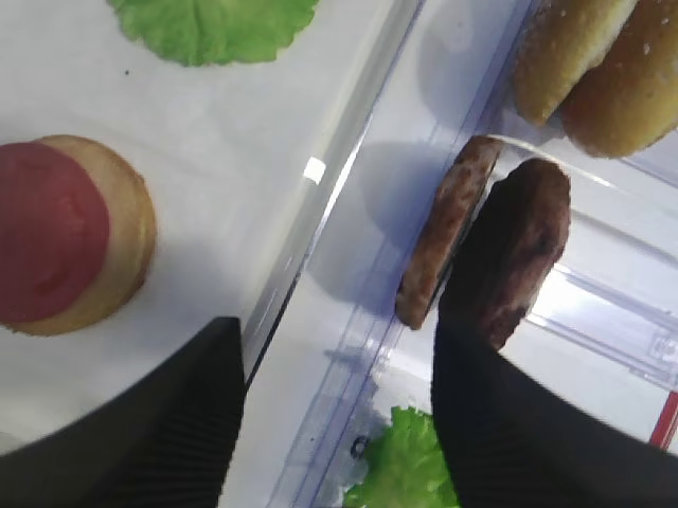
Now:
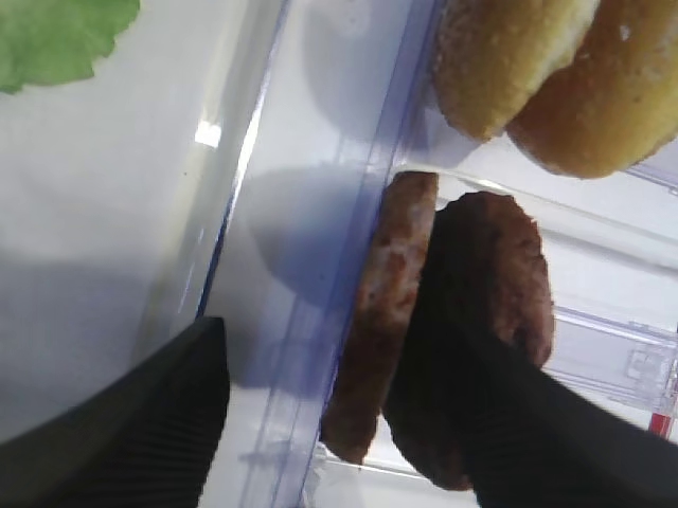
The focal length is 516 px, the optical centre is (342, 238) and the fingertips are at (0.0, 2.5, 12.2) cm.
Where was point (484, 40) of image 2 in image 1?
[546, 46]
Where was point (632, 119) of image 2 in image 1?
[646, 109]
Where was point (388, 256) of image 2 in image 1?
[460, 169]
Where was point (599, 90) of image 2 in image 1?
[624, 89]
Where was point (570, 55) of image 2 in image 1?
[601, 57]
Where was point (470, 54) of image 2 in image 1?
[536, 57]
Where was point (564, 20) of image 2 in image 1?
[598, 33]
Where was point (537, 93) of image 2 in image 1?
[578, 83]
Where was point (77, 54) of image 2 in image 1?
[268, 43]
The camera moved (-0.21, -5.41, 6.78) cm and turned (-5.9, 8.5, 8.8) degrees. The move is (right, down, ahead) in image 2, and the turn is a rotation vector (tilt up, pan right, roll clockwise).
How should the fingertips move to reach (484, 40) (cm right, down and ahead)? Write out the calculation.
In image 1: (546, 46)
Lens distortion: small
With the camera's turn undone = (546, 46) rotated by (5.9, -8.5, -8.8) degrees = (434, -31)
Disparity in y = -31 - 40 = -71 px
Pixels from centre = -31 - 238 = -269 px
Depth = (focal length × move down - pixels from centre × move ahead) / disparity = (516 × (-5.41) - (-269) × 6.78) / (-71) = (-2791.56 - (-1823.82)) / (-71) = -967.74 / (-71) = 13.6 cm
Right of the camera = (x - centre x) × depth / focal length = (484 - 342) × 13.6 / 516 = 3.7 cm
Down from the camera = (y - centre y) × depth / focal length = (40 - 238) × 13.6 / 516 = -5.2 cm
From the fingertips = (right, down, depth) - fingertips = (3.7, -5.2, 13.6) - (0.0, 2.5, 12.2) = (3.7, -7.7, 1.4) cm
Between the fingers? no
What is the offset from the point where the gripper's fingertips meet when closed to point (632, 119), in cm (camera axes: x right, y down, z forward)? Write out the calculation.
In image 1: (646, 109)
Lens distortion: small
With the camera's turn undone = (646, 109) rotated by (5.9, -8.5, -8.8) degrees = (533, 24)
Disparity in x = 533 - 632 = -99 px
Pixels from centre = 533 - 342 = 191 px
Depth = (focal length × move right - pixels from centre × move ahead) / disparity = (516 × (-0.21) - 191 × 6.78) / (-99) = (-108.36 - 1294.98) / (-99) = -1403.34 / (-99) = 14.2 cm
Right of the camera = (x - centre x) × depth / focal length = (632 - 342) × 14.2 / 516 = 8.0 cm
Down from the camera = (y - centre y) × depth / focal length = (119 - 238) × 14.2 / 516 = -3.3 cm
From the fingertips = (right, down, depth) - fingertips = (8.0, -3.3, 14.2) - (0.0, 2.5, 12.2) = (8.0, -5.8, 2.0) cm
Between the fingers? no
